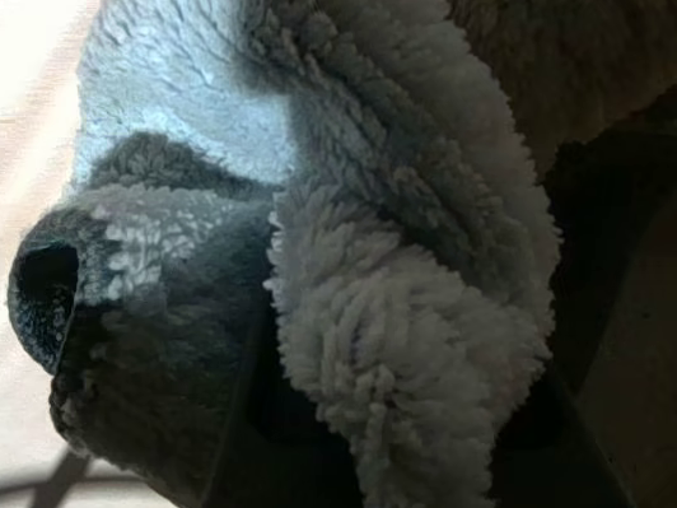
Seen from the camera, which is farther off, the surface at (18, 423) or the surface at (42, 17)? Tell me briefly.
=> The surface at (18, 423), it's more distant.
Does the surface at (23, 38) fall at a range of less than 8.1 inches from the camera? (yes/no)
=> Yes.
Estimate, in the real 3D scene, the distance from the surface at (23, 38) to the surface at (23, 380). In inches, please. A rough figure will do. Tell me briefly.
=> Best guess: 3 inches.
